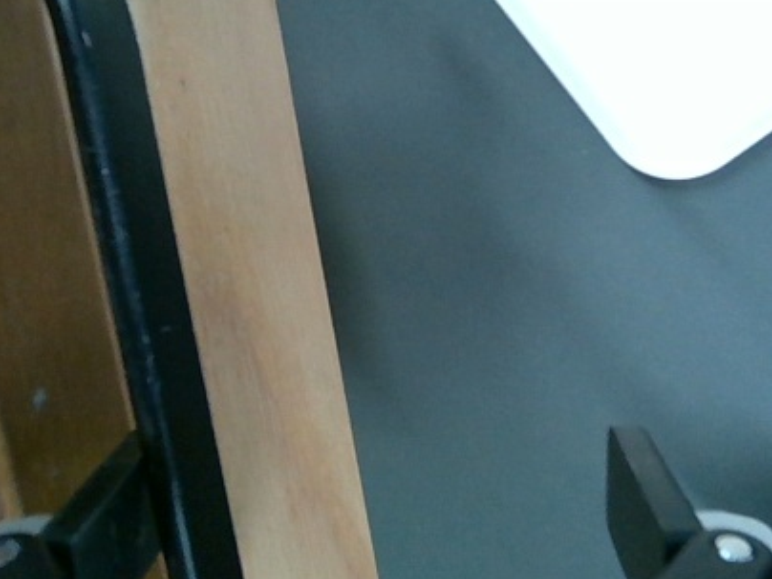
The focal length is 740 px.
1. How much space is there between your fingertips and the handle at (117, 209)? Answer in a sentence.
The handle at (117, 209) lies roughly 7.3 cm from the fingertips.
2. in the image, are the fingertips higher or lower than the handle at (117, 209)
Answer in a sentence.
The fingertips are lower in the image.
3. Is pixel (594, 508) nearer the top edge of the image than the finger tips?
No.
